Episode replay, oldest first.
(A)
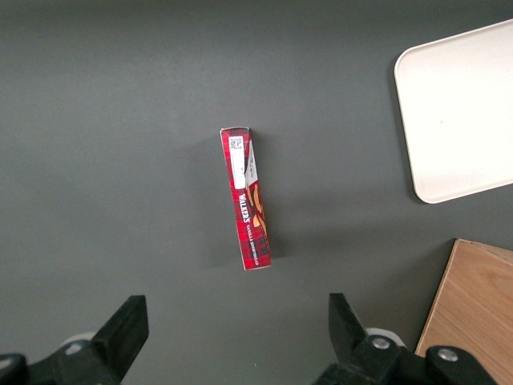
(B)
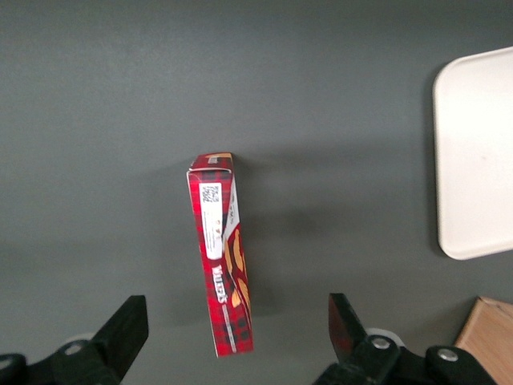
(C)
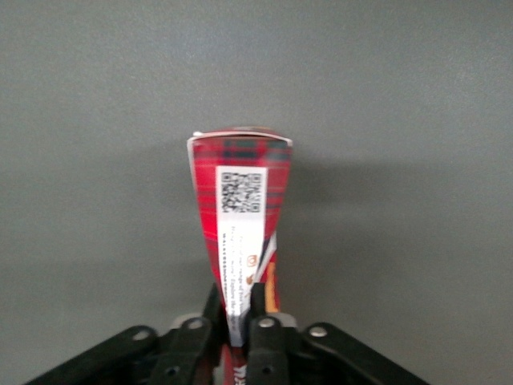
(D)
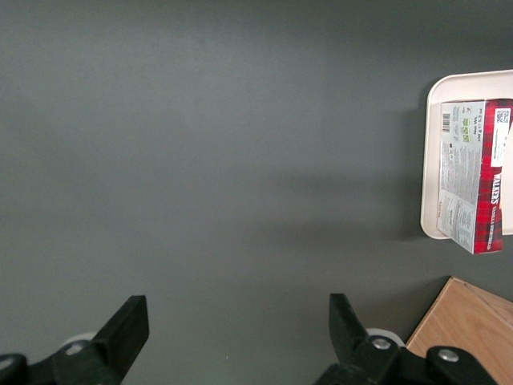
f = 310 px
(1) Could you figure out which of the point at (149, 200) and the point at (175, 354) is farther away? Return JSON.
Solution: {"result": "point at (175, 354)"}
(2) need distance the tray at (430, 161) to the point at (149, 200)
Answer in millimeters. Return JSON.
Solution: {"result_mm": 475}
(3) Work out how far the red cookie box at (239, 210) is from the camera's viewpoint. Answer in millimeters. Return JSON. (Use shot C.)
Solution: {"result_mm": 124}
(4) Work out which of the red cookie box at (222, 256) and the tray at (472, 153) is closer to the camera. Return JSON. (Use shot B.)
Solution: {"result": "red cookie box"}
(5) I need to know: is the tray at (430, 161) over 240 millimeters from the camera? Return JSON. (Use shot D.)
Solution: {"result": true}
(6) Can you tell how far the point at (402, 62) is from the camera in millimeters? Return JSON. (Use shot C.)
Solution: {"result_mm": 211}
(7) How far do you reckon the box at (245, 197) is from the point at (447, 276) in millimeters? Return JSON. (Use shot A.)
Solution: {"result_mm": 410}
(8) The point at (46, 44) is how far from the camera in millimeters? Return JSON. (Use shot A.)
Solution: {"result_mm": 498}
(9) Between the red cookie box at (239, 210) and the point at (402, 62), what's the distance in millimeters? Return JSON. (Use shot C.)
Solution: {"result_mm": 167}
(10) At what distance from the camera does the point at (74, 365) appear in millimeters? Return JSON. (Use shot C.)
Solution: {"result_mm": 94}
